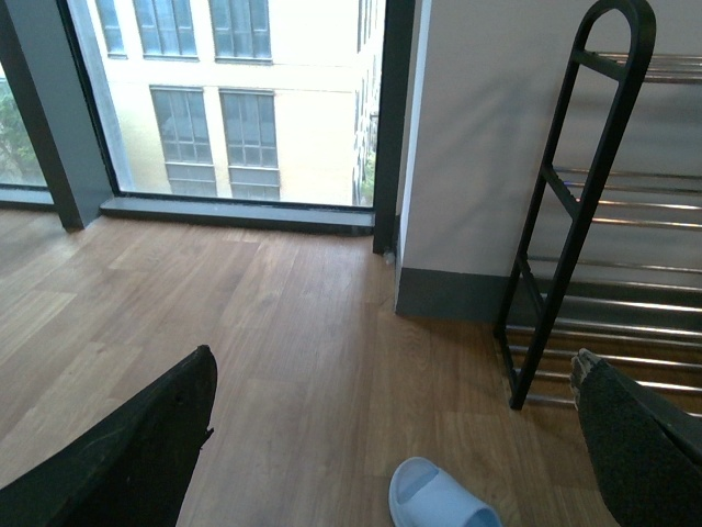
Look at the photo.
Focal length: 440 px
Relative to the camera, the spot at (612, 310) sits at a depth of 22.6 cm.
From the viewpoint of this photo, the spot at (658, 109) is 15.5 cm away.
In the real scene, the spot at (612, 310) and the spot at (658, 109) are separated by 10.9 cm, point to point.
